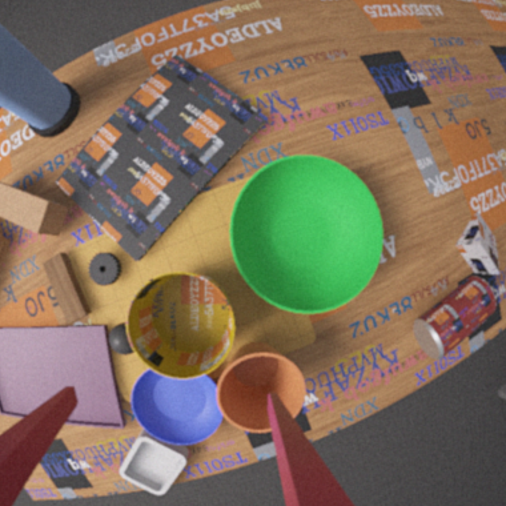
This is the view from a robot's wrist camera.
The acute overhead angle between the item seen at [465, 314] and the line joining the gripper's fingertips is 29°.
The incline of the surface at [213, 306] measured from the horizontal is 0°.
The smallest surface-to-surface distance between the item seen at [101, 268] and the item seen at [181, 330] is 51 mm.
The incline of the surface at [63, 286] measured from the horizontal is 0°.
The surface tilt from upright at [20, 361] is 90°.
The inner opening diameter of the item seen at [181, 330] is 107 mm.
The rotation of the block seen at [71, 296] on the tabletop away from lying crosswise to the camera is 65°.
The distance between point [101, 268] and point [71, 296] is 57 mm.
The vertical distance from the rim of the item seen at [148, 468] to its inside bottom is 19 mm.
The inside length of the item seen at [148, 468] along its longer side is 83 mm.
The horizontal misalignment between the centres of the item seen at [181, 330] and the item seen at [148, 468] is 236 mm.
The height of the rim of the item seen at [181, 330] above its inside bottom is 78 mm.
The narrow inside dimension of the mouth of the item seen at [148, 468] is 62 mm.
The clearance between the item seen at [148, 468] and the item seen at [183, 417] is 11 mm.
